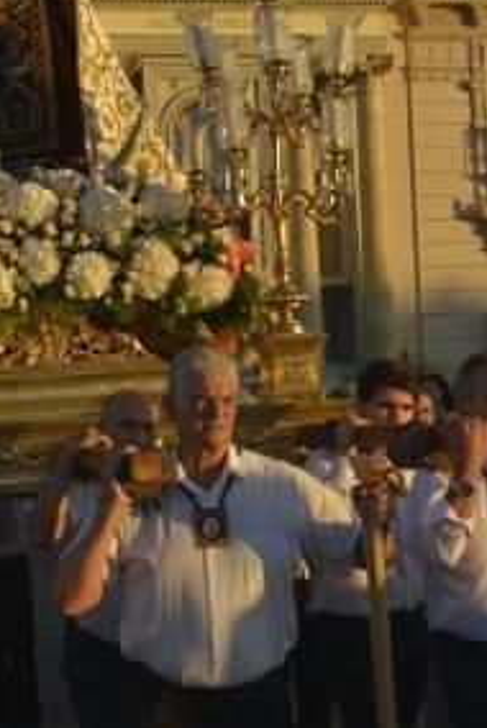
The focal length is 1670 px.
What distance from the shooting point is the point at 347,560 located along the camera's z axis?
4933 mm

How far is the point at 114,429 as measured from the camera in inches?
197

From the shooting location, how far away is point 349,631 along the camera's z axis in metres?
6.13

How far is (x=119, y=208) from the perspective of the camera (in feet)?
22.7

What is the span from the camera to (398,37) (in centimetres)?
3384

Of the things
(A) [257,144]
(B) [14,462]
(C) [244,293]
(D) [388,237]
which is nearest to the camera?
(B) [14,462]

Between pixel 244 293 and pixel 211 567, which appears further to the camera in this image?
pixel 244 293

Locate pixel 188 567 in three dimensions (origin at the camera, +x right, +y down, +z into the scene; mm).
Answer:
(-151, 561, 4574)

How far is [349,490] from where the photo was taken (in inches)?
206

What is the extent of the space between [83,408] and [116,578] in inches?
67.6

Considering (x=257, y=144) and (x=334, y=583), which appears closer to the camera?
(x=334, y=583)

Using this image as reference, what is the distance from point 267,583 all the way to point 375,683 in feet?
3.38

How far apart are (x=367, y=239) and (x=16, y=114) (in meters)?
25.9

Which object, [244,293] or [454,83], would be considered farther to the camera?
[454,83]

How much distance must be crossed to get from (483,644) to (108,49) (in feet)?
14.3

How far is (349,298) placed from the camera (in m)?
33.7

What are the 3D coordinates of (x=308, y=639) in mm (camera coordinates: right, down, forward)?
(291, 1228, 7432)

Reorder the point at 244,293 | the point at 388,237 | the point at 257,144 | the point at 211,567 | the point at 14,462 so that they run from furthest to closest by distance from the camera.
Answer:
the point at 388,237
the point at 257,144
the point at 244,293
the point at 14,462
the point at 211,567

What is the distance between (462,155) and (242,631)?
30.5 m

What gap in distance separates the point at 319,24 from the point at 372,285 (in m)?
5.20

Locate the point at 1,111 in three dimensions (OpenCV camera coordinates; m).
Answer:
(-1.16, -1.21, 7.97)

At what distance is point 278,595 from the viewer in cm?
471

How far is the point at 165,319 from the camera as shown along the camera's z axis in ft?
22.8
